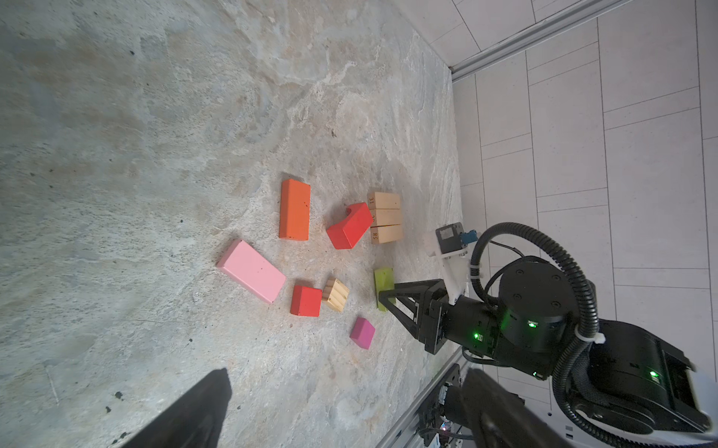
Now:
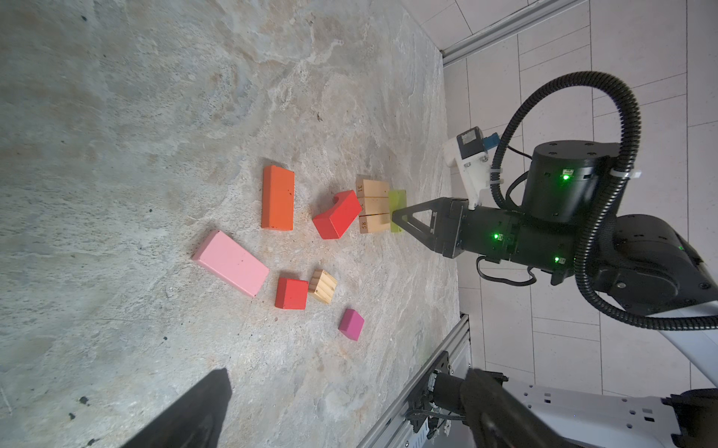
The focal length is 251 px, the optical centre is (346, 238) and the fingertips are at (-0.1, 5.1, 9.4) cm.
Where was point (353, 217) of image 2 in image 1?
[364, 228]
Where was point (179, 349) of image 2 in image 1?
[203, 351]
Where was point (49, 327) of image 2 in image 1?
[93, 326]
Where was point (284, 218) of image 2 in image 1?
[300, 229]
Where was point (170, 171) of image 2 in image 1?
[199, 186]
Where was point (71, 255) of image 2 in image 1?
[113, 261]
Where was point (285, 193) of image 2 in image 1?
[301, 205]
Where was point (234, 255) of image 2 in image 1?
[254, 263]
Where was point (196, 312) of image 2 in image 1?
[218, 316]
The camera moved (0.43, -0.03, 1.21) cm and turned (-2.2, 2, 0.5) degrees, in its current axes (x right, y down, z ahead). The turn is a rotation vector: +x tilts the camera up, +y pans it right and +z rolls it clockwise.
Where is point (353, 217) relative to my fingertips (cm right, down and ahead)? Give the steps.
Same point in image 1: (364, 228)
Lens distortion: small
Corrected for the turn = (364, 228) rotated by (2.2, -2, -0.5) degrees = (355, 218)
Parallax in x = 355 − 353 = 2 px, too small to triangulate
Estimated depth ≈ 32.4 cm
Right of the camera ≈ 0.8 cm
Down from the camera ≈ -2.5 cm
From the fingertips = (right, down, depth) − fingertips = (0.8, -2.5, 32.4) − (-0.1, 5.1, 9.4) = (0.9, -7.6, 23.0) cm
Between the fingers? no
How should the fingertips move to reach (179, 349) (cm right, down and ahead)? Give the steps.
Same point in image 1: (203, 351)
Lens distortion: small, but non-square pixels can throw off triangulation
Estimated depth ≈ 19.9 cm
Right of the camera ≈ -13.2 cm
Down from the camera ≈ 8.2 cm
From the fingertips = (right, down, depth) − fingertips = (-13.2, 8.2, 19.9) − (-0.1, 5.1, 9.4) = (-13.1, 3.1, 10.5) cm
Between the fingers? no
